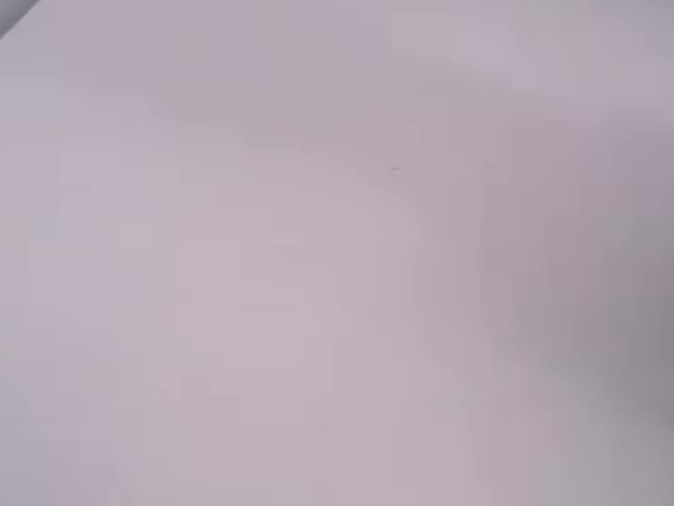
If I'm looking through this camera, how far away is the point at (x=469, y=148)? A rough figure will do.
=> 13 inches
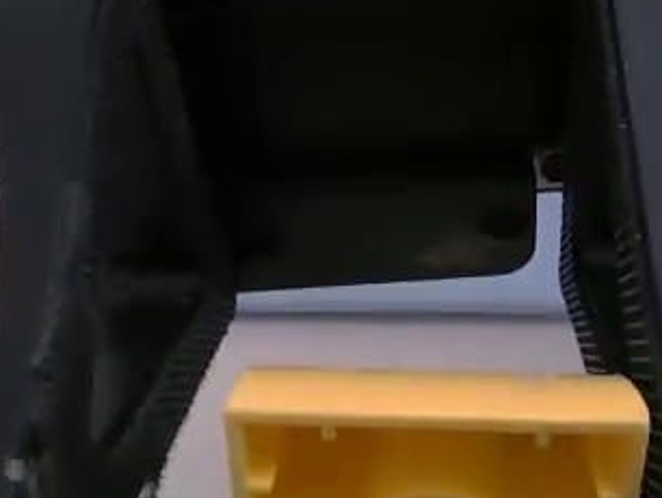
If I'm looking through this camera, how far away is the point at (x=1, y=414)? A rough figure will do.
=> 3 inches
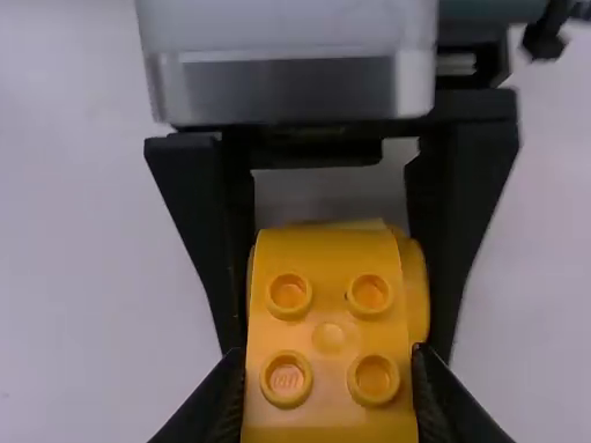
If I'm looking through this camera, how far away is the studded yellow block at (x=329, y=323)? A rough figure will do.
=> 4 inches
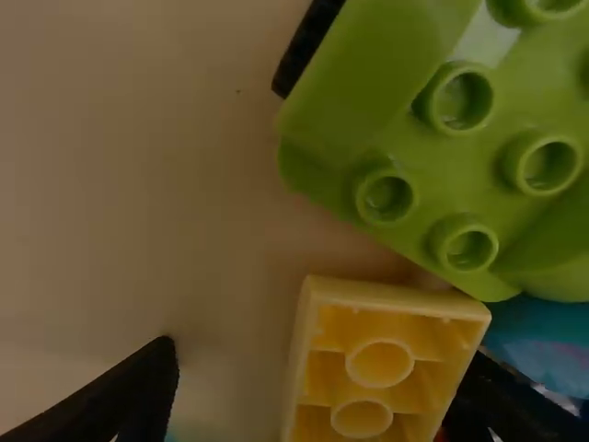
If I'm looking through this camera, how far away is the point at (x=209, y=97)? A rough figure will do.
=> 3 inches
